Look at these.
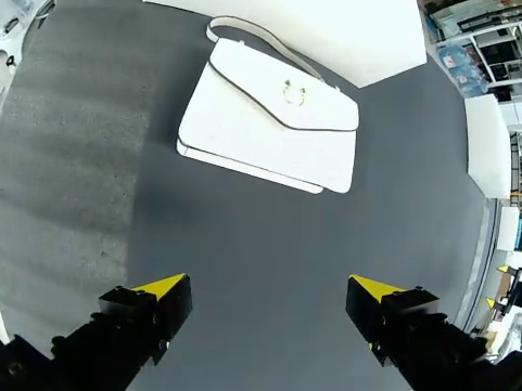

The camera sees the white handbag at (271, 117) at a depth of 22.3 cm.
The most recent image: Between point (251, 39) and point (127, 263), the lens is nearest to point (127, 263).
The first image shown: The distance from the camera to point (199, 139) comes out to 19.6 cm.
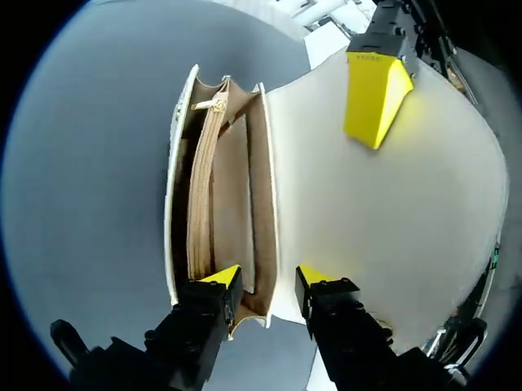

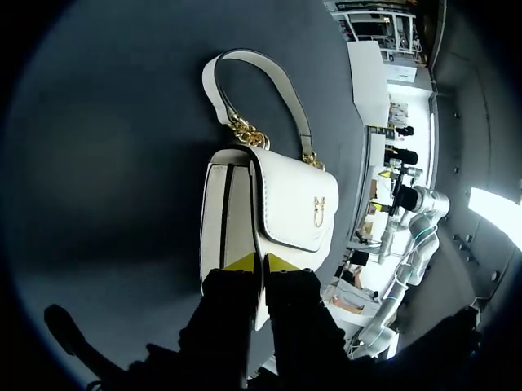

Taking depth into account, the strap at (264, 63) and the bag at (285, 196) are 14.1 cm apart.
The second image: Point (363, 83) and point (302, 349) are 50.3 cm apart.
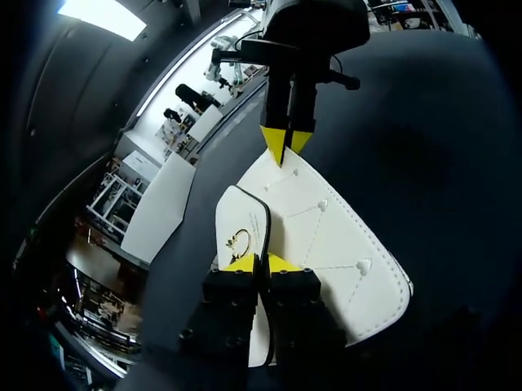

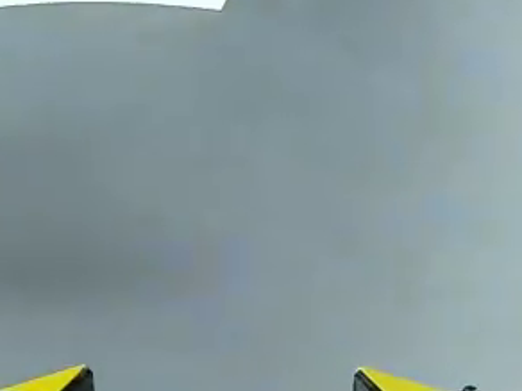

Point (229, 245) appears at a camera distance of 27.1 cm.
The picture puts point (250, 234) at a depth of 27.6 cm.
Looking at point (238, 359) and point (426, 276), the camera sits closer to point (238, 359).
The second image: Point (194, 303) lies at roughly 6.7 cm from the camera.
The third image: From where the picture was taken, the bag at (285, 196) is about 12.9 cm away.
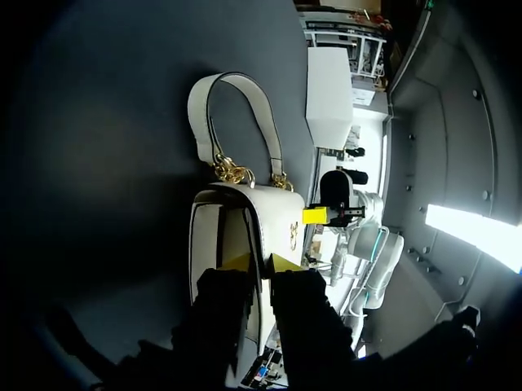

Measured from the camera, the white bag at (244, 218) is 10.5 cm away.
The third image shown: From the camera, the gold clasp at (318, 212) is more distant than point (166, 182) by 6.5 cm.
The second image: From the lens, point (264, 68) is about 29.0 cm away.
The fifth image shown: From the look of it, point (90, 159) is 24.6 cm from the camera.
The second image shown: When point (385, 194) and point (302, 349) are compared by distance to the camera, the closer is point (385, 194).
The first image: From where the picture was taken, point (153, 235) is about 24.8 cm away.
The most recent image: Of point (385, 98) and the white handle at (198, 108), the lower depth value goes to the white handle at (198, 108).
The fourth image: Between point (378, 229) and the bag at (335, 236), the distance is 5.9 cm.
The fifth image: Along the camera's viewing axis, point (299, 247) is 28.6 cm out.
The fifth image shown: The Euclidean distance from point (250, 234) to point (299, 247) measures 3.9 cm.
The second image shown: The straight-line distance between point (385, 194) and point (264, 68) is 37.2 cm.
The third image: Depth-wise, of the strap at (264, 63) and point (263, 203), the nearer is point (263, 203).
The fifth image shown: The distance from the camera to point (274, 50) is 29.1 cm.
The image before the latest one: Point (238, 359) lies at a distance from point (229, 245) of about 8.8 cm.
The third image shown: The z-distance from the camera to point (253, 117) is 16.2 cm.
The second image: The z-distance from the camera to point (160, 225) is 17.2 cm.
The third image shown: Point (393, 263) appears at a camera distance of 348.1 cm.
